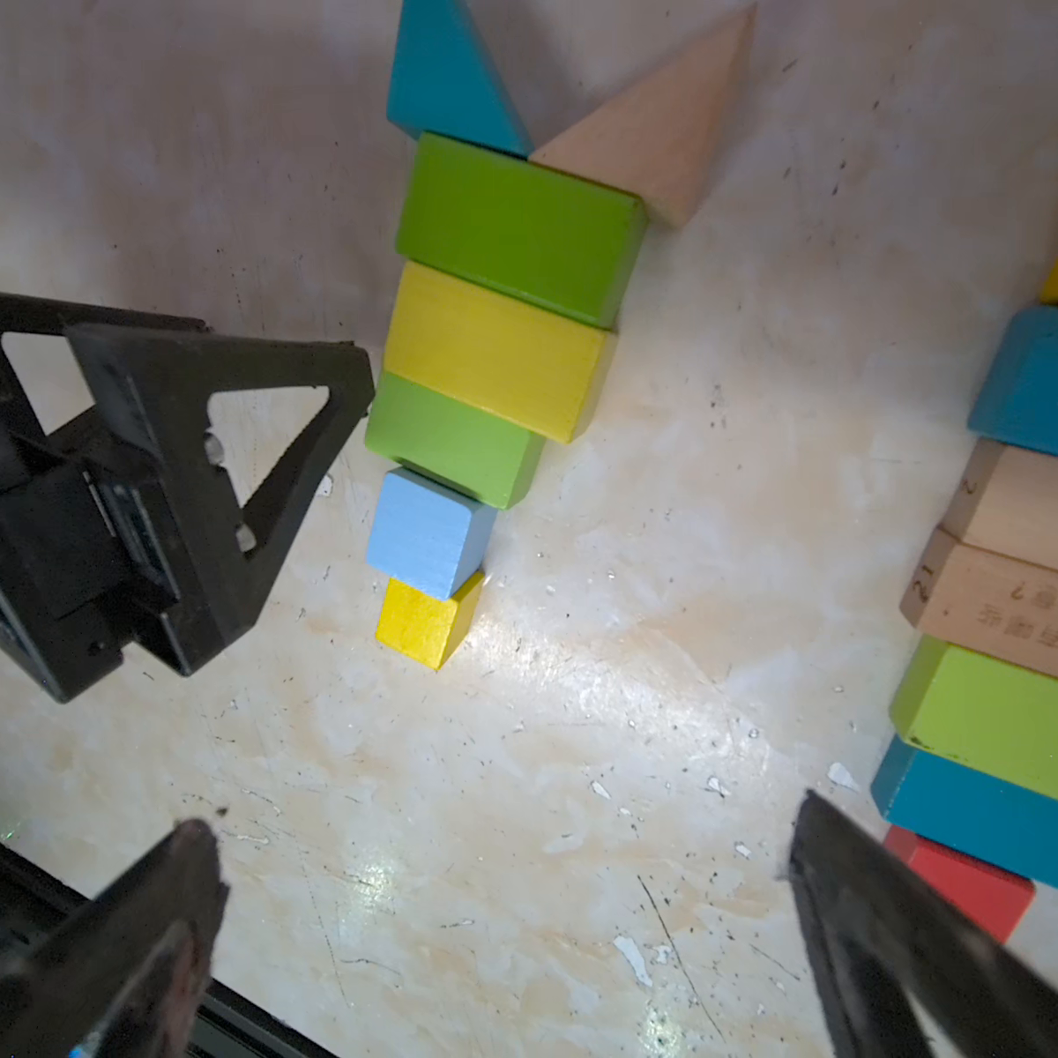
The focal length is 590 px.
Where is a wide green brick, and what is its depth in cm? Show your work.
Location: (536, 233)
Opposite edges: (408, 192), (632, 267)
Apparent size = sqrt((632 - 408)**2 + (267 - 192)**2) = 236 px
True size ~ 6.4 cm
Distance = focal length * true size / apparent size = 590 * 6.4 / 236 = 16.0 cm
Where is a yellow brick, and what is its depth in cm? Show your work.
Location: (483, 346)
Opposite edges: (392, 318), (598, 392)
Apparent size = sqrt((598 - 392)**2 + (392 - 318)**2) = 219 px
True size ~ 6.3 cm
Distance = focal length * true size / apparent size = 590 * 6.3 / 219 = 17.0 cm
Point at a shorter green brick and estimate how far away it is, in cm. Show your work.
Location: (477, 453)
Opposite edges: (435, 479), (467, 404)
Apparent size = sqrt((467 - 435)**2 + (479 - 404)**2) = 82 px
True size ~ 2.3 cm
Distance = focal length * true size / apparent size = 590 * 2.3 / 82 = 16.5 cm
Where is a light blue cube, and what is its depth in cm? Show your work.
Location: (430, 534)
Opposite edges: (405, 583), (447, 488)
Apparent size = sqrt((447 - 405)**2 + (583 - 488)**2) = 104 px
True size ~ 3.2 cm
Distance = focal length * true size / apparent size = 590 * 3.2 / 104 = 18.2 cm
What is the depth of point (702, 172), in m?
0.146
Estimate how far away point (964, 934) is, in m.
0.068
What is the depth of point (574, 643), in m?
0.206
